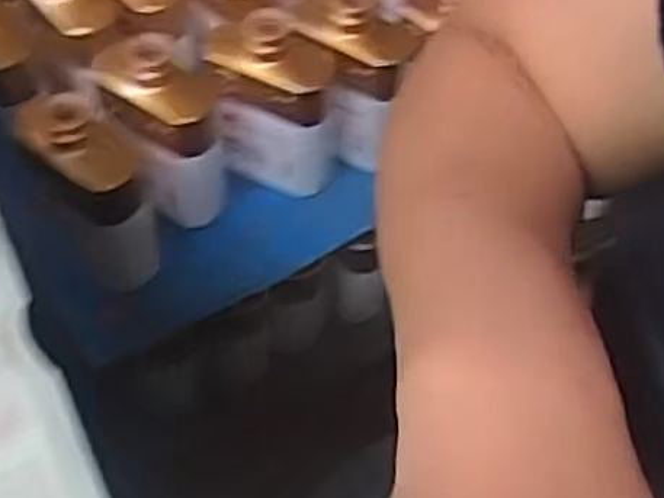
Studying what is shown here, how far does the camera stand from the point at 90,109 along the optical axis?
0.69m

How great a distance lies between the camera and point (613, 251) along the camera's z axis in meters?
0.25

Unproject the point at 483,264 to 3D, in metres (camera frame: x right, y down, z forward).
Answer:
(0.039, 0.004, 0.244)

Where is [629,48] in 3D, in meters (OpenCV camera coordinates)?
(0.086, -0.058, 0.276)

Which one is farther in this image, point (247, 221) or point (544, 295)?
point (247, 221)

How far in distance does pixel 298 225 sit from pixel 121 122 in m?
0.18

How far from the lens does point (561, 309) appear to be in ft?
0.75

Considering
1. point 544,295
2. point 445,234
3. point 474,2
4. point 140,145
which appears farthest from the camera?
point 140,145

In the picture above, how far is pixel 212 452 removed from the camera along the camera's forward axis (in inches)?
34.25

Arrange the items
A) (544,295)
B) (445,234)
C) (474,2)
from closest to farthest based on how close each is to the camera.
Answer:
(544,295) → (445,234) → (474,2)

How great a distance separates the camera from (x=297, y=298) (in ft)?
2.89

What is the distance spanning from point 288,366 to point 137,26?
344 millimetres

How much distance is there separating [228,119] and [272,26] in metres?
0.10

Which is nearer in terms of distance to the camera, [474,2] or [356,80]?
[474,2]

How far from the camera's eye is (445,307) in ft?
0.78

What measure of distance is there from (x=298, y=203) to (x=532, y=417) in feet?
2.14

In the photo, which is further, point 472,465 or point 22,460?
point 22,460

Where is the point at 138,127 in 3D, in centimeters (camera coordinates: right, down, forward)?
(-15.6, -9.8, 75.2)

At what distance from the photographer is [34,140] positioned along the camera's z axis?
69.0cm

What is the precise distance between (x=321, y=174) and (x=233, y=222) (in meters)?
0.09

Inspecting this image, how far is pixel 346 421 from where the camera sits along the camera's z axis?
911 millimetres

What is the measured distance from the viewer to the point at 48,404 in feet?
1.22

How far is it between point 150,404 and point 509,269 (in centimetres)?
66.5
